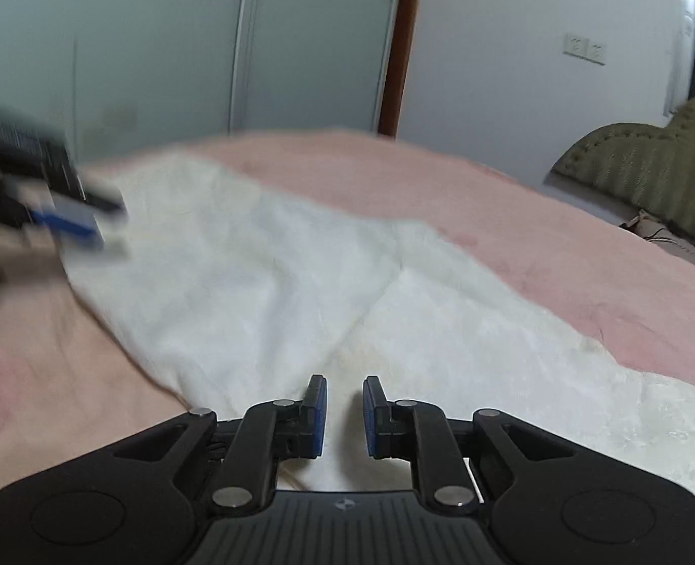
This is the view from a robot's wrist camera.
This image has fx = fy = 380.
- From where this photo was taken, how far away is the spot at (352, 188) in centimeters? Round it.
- The camera is 48cm from the spot at (352, 188).
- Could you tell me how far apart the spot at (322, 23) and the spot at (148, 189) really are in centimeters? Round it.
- Somewhere around 120cm.
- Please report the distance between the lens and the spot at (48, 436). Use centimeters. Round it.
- The depth is 13cm.
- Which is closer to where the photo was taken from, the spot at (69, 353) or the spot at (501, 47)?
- That's the spot at (69, 353).
